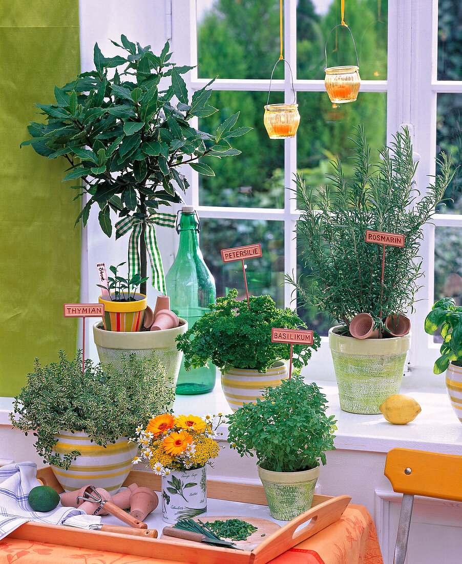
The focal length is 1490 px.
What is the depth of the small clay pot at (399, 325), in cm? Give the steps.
Opposite edges: (384, 325), (410, 325)
True span ~ 5.8 cm
Span in the image = 410 - 384 = 26 px
Distance = focal length * true span / span in the image = 1490 * 5.8 / 26 = 332.4 cm
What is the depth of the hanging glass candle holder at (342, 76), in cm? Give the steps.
Opposite edges: (329, 33), (329, 99)
True span ~ 14.7 cm
Span in the image = 99 - 33 = 66 px
Distance = focal length * true span / span in the image = 1490 * 14.7 / 66 = 331.9 cm
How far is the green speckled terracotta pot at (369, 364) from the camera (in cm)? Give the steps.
Opposite edges: (343, 327), (343, 410)
True span ~ 18.3 cm
Span in the image = 410 - 327 = 83 px
Distance = focal length * true span / span in the image = 1490 * 18.3 / 83 = 328.5 cm
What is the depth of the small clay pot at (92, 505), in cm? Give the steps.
Opposite edges: (73, 497), (111, 497)
True span ~ 7.7 cm
Span in the image = 111 - 73 = 38 px
Distance = focal length * true span / span in the image = 1490 * 7.7 / 38 = 301.9 cm
